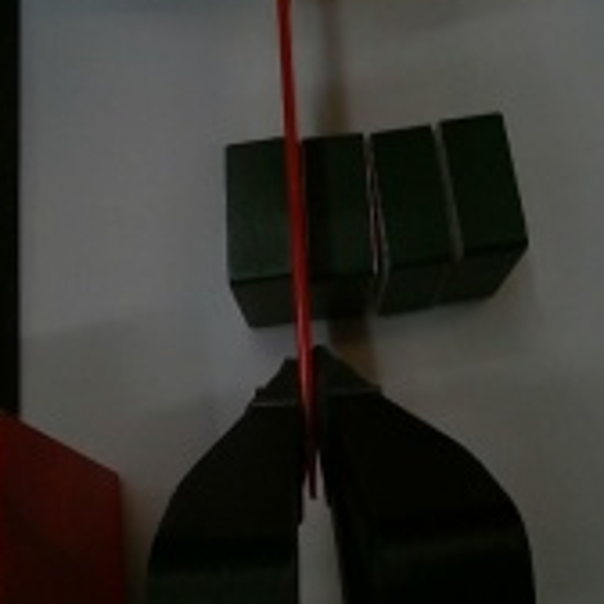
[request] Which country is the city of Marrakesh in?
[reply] Morocco
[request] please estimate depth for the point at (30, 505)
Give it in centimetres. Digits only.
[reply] 11.6
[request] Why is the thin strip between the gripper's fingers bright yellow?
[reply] The thin strip between the fingers is red, not yellow.
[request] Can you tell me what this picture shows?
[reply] A black gripper holds a thin red object over a row of four dark green block-like pieces on a pale surface, with part of a red object at the lower left.
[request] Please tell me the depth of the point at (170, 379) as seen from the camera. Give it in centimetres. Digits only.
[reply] 19.7
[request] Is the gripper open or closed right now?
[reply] Its fingertips are closed around a thin object.
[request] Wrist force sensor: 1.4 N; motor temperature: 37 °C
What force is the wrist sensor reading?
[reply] 1.4 N
